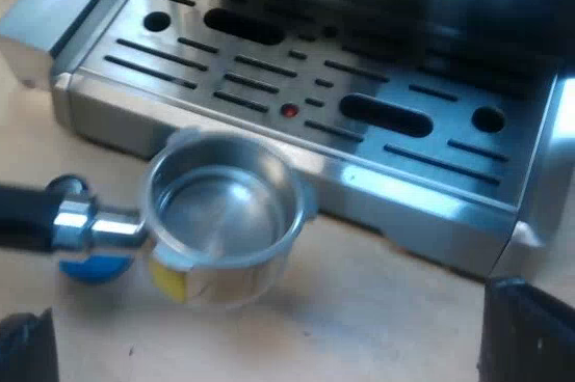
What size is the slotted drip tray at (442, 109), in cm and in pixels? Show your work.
Physical span ≈ 27.6 cm
Edge pixels: (111, 24), (536, 134)
Apparent span = √((536 - 111)² + (134 - 24)²) = 439 px
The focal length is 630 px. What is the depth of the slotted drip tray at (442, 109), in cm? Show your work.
Depth = focal length · physical span / apparent span = 630 · 27.6 / 439 = 39.6 cm
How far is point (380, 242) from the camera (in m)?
0.400
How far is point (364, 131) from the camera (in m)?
0.374
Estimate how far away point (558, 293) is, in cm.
37.7
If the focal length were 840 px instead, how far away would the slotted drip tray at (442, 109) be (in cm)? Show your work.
Depth = focal length · physical span / apparent span = 840 · 27.6 / 439 = 52.8 cm
